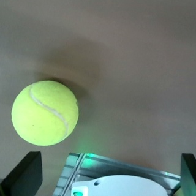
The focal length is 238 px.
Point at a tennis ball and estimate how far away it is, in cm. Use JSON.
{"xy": [46, 113], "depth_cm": 22.5}
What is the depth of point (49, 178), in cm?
39.2
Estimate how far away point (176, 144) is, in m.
0.322
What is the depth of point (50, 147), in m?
0.338
